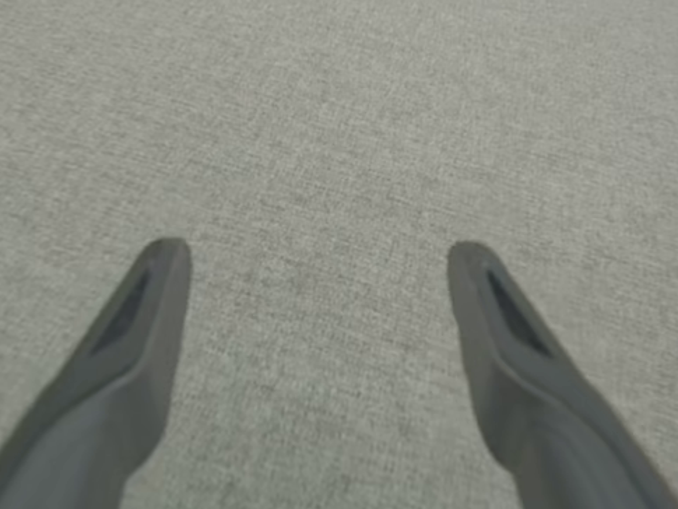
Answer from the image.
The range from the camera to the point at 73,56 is 8.8 inches.
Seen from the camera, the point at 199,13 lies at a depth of 10.0 inches.
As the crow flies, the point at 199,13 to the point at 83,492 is 8.6 inches.
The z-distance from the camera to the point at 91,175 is 7.4 inches.
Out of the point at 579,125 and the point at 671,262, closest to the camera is the point at 671,262.
